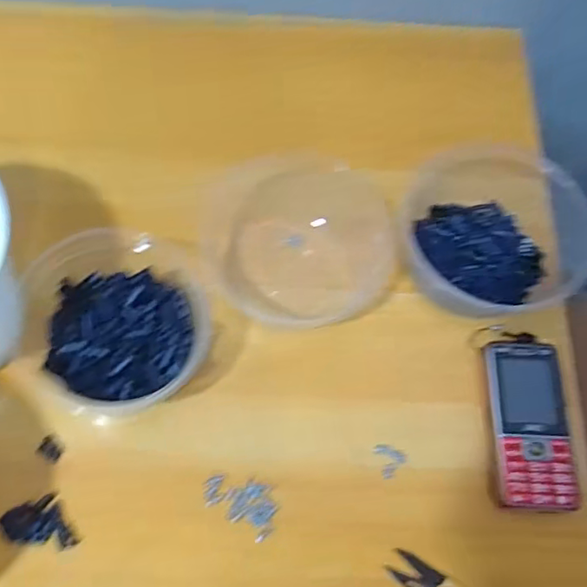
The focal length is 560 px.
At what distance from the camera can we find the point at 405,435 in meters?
0.427

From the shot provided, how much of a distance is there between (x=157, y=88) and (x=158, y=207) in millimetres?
90

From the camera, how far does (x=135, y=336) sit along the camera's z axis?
409mm

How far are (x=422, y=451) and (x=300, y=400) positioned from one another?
9.9 cm

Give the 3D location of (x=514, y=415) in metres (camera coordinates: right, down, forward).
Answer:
(0.161, 0.093, 0.425)

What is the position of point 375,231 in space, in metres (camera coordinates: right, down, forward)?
(0.062, -0.045, 0.476)

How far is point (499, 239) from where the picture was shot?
500 mm

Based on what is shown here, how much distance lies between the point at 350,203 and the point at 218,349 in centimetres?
15.9

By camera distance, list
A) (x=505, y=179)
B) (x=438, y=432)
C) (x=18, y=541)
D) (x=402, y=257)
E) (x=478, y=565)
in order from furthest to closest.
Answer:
1. (x=505, y=179)
2. (x=402, y=257)
3. (x=438, y=432)
4. (x=478, y=565)
5. (x=18, y=541)

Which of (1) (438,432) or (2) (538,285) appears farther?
(2) (538,285)

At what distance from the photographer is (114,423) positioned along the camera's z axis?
0.396 metres

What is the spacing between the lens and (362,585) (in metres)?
0.382

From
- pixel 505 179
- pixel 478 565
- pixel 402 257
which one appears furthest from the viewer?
pixel 505 179

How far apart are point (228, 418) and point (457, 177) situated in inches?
11.93

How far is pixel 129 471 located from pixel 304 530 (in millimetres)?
138

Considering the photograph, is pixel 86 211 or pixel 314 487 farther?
pixel 86 211

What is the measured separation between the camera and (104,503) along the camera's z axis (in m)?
0.371

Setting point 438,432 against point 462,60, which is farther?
point 462,60

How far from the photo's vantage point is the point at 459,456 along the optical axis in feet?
1.360

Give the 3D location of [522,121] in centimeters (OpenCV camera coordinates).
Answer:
(20.1, -14.7, 57.1)

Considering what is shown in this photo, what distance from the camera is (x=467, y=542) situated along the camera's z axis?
15.40 inches

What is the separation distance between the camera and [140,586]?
13.97 inches

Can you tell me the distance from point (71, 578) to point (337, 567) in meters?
0.190
